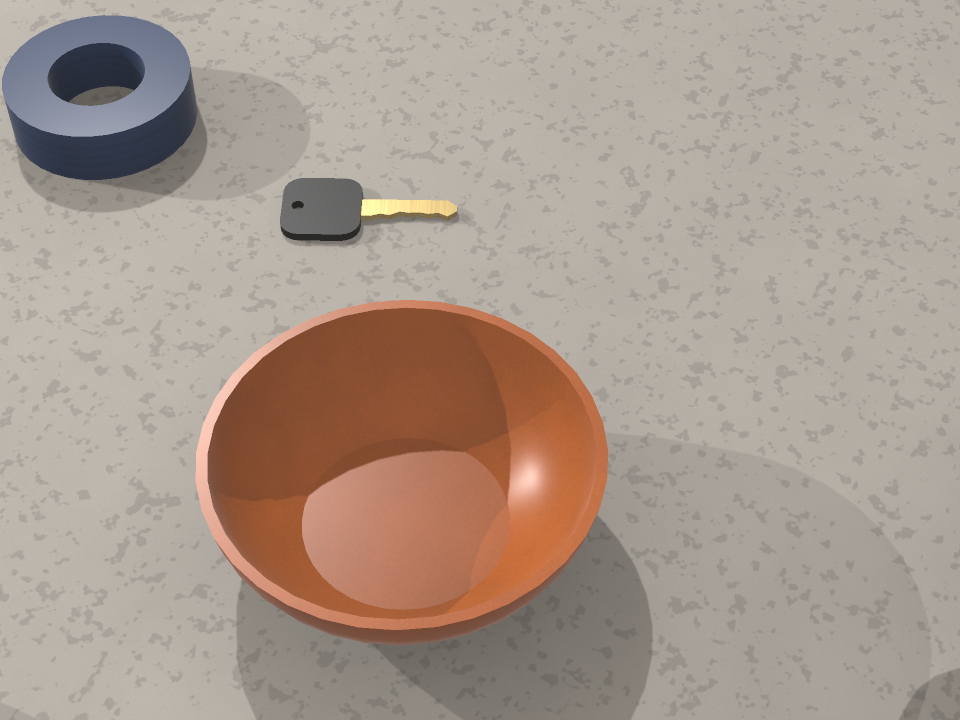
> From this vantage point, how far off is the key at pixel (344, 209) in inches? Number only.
21.3
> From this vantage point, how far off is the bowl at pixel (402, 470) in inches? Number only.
18.6
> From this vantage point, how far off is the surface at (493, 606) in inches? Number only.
16.1
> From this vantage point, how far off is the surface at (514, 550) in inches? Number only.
17.8
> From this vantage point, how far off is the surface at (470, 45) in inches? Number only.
23.6
